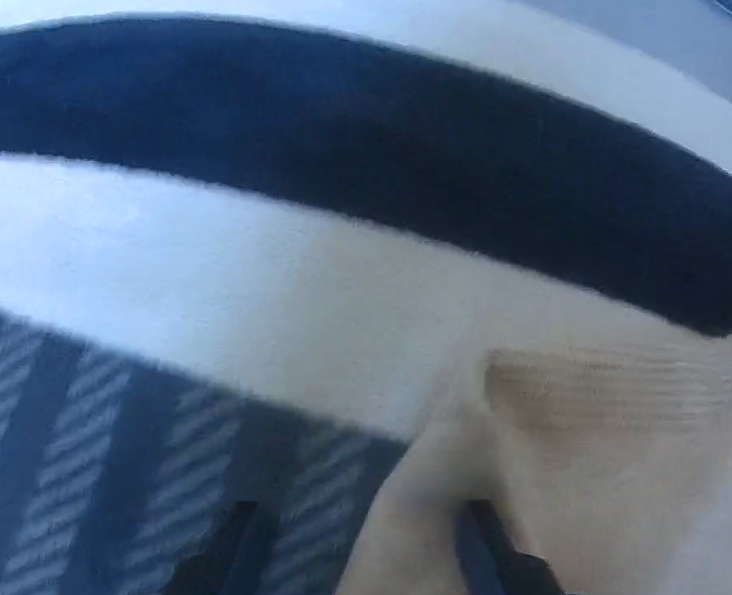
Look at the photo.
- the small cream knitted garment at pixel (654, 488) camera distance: 11.2 cm
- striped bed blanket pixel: (208, 106)
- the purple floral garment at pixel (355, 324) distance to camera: not in frame
